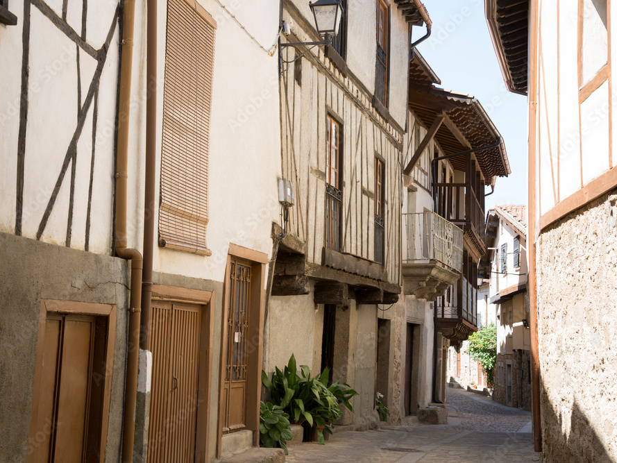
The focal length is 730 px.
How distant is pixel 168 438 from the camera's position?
6347mm

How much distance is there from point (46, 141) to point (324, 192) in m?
5.99

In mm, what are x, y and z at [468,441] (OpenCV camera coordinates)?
(2622, 3428, 11923)

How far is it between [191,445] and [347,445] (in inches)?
145

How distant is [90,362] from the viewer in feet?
17.1

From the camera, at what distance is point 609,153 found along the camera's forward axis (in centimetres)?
558

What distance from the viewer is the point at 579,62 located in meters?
6.46

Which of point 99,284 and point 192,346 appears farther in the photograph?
point 192,346

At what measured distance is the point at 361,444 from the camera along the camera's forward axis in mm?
10258

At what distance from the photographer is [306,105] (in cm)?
973

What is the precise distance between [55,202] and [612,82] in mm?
4130

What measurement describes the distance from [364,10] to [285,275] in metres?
5.17

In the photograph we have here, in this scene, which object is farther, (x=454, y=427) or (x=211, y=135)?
(x=454, y=427)

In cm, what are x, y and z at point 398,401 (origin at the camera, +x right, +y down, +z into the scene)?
(191, 362, 1552)

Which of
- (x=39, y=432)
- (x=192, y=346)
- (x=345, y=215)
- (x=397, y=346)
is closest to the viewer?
(x=39, y=432)

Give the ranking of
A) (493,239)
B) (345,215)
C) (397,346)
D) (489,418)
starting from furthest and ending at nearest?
(493,239), (489,418), (397,346), (345,215)

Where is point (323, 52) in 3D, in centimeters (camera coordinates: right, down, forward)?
(21, -255, 1039)

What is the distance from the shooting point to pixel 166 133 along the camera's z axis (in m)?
6.19

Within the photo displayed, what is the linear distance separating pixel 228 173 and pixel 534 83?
12.9 feet

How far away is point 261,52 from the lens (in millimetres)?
8218

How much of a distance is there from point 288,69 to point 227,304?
3.30 metres

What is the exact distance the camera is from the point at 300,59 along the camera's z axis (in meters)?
9.52

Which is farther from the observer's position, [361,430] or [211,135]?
[361,430]
